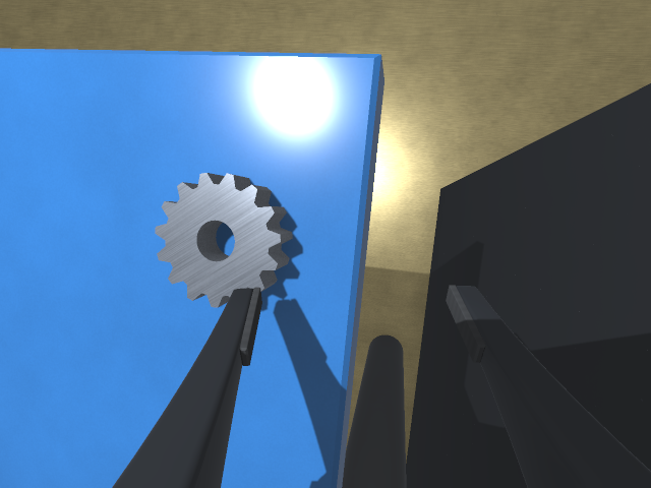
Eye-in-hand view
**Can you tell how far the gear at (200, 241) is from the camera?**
12.4 centimeters

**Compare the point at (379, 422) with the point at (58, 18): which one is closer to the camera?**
The point at (379, 422)

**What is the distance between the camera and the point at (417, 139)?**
90.8 centimeters

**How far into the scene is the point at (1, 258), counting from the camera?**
15.4 centimeters

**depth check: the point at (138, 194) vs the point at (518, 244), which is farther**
The point at (518, 244)

